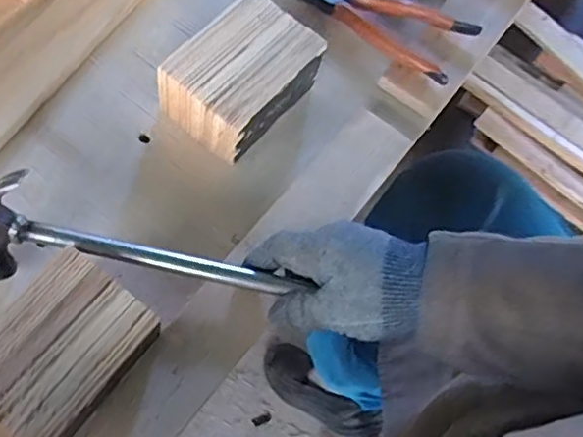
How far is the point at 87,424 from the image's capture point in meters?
0.405

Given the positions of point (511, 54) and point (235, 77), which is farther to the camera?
point (511, 54)

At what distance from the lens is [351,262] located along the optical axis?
1.338 ft

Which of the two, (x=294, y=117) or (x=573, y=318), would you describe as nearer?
(x=573, y=318)

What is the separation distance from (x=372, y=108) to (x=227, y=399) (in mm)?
632

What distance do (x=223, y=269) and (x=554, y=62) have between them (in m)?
1.029

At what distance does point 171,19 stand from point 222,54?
0.114 m

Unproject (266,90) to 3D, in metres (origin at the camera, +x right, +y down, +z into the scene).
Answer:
(-0.021, -0.101, 0.483)

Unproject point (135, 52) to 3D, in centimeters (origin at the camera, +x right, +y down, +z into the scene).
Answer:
(-14.5, -15.4, 55.1)

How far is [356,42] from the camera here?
58.7cm

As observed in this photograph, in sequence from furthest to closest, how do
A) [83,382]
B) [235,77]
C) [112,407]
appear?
[235,77], [112,407], [83,382]

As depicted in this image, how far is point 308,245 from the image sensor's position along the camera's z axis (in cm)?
42.4

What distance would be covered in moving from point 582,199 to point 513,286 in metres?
0.821

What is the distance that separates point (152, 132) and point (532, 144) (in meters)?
0.816

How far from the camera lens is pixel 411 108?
0.575m

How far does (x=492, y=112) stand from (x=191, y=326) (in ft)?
2.850

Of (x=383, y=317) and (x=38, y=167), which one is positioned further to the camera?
(x=38, y=167)

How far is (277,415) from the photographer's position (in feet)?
3.340

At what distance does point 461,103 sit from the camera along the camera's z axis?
1.223 meters

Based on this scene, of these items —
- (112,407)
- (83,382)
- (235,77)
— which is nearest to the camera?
(83,382)

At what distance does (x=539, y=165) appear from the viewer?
3.677 feet

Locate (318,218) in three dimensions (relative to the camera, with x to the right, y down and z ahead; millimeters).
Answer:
(21, 0, 507)

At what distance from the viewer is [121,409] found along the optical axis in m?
0.416
